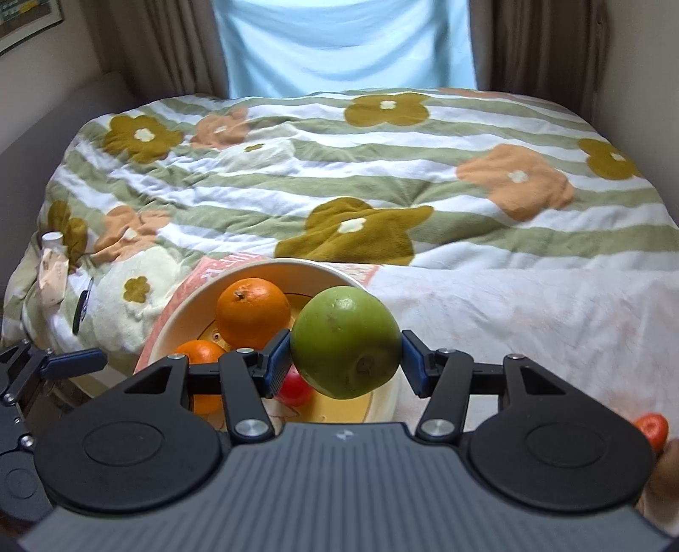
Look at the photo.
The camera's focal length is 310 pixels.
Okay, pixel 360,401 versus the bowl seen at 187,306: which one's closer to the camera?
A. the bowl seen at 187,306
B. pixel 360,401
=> B. pixel 360,401
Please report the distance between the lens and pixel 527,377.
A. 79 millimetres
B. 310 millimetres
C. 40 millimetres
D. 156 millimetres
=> A. 79 millimetres
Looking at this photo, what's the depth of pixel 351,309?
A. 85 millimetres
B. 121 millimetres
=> B. 121 millimetres
